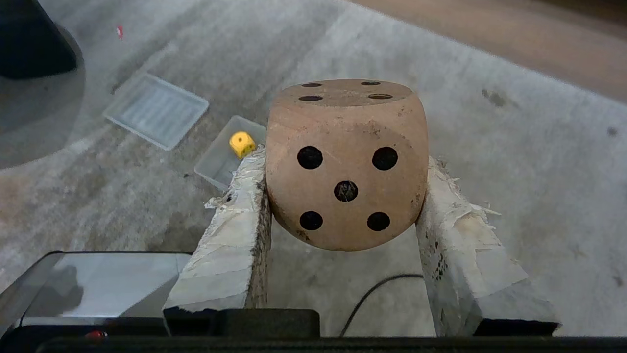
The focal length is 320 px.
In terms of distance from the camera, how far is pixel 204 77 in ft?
3.194

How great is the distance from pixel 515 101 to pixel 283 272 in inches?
30.25

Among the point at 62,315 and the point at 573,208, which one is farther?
the point at 573,208

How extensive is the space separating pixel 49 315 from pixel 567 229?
0.985m

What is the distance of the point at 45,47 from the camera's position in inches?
37.04

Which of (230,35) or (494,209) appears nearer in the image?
(494,209)

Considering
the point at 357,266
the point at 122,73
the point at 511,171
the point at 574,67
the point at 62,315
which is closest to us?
the point at 62,315

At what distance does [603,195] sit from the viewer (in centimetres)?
72.3

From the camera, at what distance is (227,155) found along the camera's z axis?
33.11 inches

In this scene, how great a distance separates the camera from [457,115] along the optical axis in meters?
0.847

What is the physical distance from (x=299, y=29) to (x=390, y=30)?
0.297 m

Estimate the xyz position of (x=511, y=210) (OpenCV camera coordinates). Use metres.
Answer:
(0.461, 0.072, 0.722)

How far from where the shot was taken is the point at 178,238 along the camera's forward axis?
2.463ft

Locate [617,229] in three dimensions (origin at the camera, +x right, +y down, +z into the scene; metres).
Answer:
(0.675, 0.112, 0.687)

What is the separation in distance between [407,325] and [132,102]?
96.3 centimetres

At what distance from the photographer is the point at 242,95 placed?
3.049 ft

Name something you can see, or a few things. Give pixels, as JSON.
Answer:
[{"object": "beige die", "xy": [347, 164]}]

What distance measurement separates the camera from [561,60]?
0.913 metres
